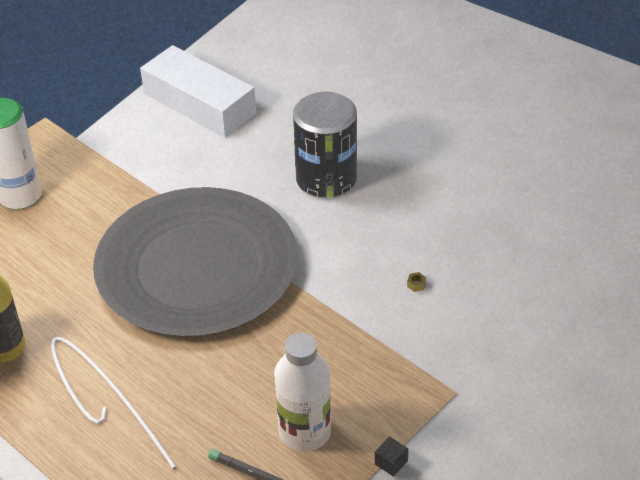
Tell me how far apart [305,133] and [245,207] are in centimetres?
11.6

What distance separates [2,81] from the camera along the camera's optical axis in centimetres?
273.1

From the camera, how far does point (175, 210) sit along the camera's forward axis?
1509 mm

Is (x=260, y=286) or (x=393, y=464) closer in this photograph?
(x=393, y=464)

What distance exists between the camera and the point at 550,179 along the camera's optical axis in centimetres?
155.2

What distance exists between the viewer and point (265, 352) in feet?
4.497

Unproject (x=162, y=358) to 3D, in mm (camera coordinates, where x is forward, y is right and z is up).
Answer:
(1368, -168, -126)

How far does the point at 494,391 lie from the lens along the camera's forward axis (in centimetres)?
133.0

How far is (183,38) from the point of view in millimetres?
2824

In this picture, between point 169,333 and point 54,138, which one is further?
point 54,138

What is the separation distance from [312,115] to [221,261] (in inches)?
7.77

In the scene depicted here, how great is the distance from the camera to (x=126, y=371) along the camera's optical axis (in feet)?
4.450

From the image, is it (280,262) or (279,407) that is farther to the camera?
(280,262)

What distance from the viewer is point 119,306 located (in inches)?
55.12

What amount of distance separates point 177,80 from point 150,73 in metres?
0.039

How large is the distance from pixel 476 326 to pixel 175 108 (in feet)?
1.681

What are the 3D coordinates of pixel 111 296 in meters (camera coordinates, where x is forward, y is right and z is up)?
(1.411, -0.229, -0.062)
